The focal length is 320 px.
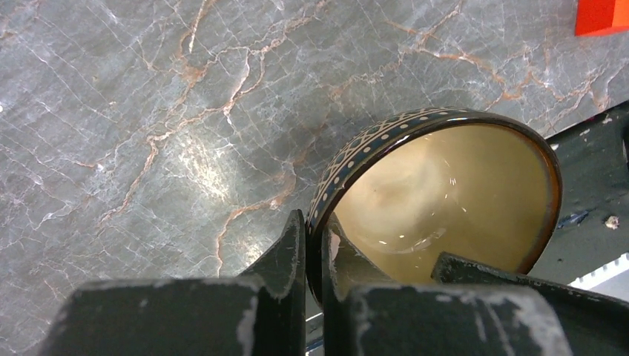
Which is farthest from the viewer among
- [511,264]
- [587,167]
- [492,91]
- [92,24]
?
[587,167]

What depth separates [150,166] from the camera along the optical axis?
0.193m

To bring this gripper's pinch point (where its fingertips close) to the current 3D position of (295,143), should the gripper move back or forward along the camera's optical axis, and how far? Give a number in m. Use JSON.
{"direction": "forward", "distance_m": 0.054}

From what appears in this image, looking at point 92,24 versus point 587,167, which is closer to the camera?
point 92,24

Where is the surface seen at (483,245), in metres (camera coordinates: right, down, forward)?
(0.084, 0.034, 0.163)

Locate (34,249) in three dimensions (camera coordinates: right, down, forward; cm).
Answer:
(-17.3, 4.3, 19.3)

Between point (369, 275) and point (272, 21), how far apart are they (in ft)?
0.540

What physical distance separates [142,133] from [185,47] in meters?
0.056

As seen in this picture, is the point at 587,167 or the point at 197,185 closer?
the point at 197,185

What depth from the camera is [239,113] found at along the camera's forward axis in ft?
0.640

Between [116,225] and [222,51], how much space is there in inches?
4.92

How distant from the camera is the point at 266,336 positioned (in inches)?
1.57

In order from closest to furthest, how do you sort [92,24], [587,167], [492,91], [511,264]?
[511,264]
[92,24]
[492,91]
[587,167]

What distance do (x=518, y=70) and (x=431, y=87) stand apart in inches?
2.50

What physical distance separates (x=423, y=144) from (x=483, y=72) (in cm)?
9.4

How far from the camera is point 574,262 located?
0.816 feet

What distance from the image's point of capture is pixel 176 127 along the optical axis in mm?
191

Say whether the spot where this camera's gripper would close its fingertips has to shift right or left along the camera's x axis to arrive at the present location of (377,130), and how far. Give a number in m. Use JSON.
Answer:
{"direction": "right", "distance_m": 0.023}

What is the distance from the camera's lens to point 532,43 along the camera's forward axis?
0.700ft

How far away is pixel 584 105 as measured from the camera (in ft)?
0.747

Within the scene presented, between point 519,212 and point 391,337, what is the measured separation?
0.481ft

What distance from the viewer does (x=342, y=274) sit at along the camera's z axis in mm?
79

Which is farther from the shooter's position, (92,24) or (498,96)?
(498,96)

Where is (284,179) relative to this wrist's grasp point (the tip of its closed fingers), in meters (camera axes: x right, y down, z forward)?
(-0.021, -0.018, 0.058)

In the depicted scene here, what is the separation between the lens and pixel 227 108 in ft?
0.634

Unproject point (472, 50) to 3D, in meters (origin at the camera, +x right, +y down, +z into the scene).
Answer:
(0.101, -0.084, 0.208)

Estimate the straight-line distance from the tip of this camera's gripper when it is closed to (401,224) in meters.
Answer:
0.057
